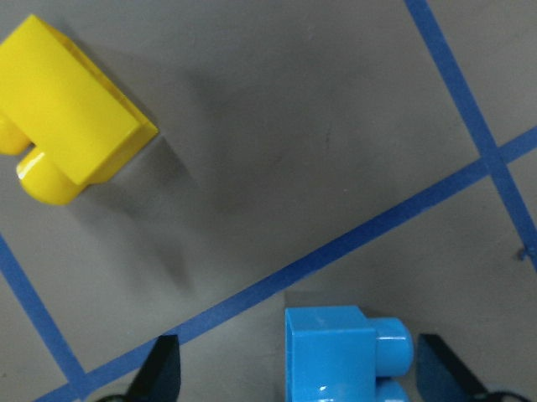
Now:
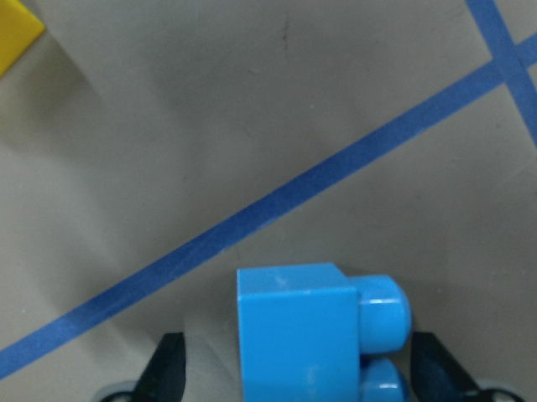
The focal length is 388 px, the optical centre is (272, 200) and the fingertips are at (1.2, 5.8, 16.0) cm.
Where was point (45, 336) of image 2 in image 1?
[142, 351]
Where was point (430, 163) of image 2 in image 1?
[432, 233]
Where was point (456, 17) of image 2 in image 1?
[454, 126]
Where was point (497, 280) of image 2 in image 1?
[481, 322]
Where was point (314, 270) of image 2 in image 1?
[343, 311]
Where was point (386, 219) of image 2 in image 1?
[397, 273]
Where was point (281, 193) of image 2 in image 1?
[320, 252]
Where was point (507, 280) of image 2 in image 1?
[488, 323]
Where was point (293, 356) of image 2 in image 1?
[328, 374]
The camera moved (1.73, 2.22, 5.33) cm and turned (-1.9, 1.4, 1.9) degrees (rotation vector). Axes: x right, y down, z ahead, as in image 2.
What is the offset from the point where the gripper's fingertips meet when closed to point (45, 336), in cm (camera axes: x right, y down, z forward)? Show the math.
Same point in image 1: (142, 351)
Lens distortion: small
Corrected for the turn = (142, 351) rotated by (1.9, -1.4, -1.9) degrees = (138, 342)
Parallax in x = 138 - 45 = 93 px
Pixels from centre = 138 - 272 = -134 px
Depth = (focal length * move right - pixels from centre * move ahead) / parallax = (388 * 1.73 - (-134) * 5.33) / 93 = (671.24 - (-714.22)) / 93 = 1385.46 / 93 = 14.9 cm
Right of the camera = (x - centre x) * depth / focal length = (45 - 272) * 14.9 / 388 = -8.7 cm
Down from the camera = (y - centre y) * depth / focal length = (336 - 200) * 14.9 / 388 = 5.2 cm
From the fingertips = (right, down, depth) - fingertips = (-8.7, 5.2, 14.9) - (1.2, 5.8, 16.0) = (-9.9, -0.6, -1.1) cm
Between the fingers? no
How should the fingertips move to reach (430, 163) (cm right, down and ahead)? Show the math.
Same point in image 1: (432, 233)
Lens distortion: small
Corrected for the turn = (432, 233) rotated by (1.9, -1.4, -1.9) degrees = (421, 215)
Parallax in y = 215 - 163 = 52 px
Pixels from centre = 215 - 200 = 15 px
Depth = (focal length * move down - pixels from centre * move ahead) / parallax = (388 * 2.22 - 15 * 5.33) / 52 = (861.36 - 79.95) / 52 = 781.41 / 52 = 15.0 cm
Right of the camera = (x - centre x) * depth / focal length = (430 - 272) * 15.0 / 388 = 6.1 cm
Down from the camera = (y - centre y) * depth / focal length = (163 - 200) * 15.0 / 388 = -1.4 cm
From the fingertips = (right, down, depth) - fingertips = (6.1, -1.4, 15.0) - (1.2, 5.8, 16.0) = (4.9, -7.2, -1.0) cm
Between the fingers? no
